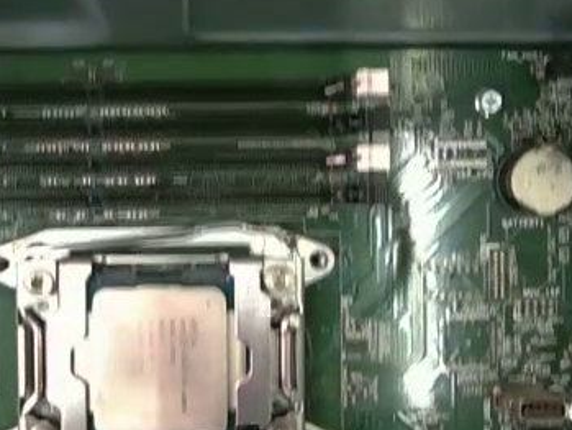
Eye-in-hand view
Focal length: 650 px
Input: Direction check: does moving the thin metal locking lever to the coin battery mean going left or right in the image?
Options: right | left
Output: right
Input: To bring the coin battery to the cpu cover seen at (284,345), should the robot move it toward the left or the right side of the image?
Options: left | right
Output: left
Input: Direction in the image for moving the cpu cover seen at (284,345) to the thin metal locking lever? Answer up or down.
Options: up | down
Output: up
Input: If someone slid the cpu cover seen at (284,345) over to the coin battery, would it travel up or down in the frame?
Options: up | down
Output: up
Input: If the gripper fingers can only open to 1.9 in, is the coin battery too wide to fit between them?
Options: Yes | No
Output: No
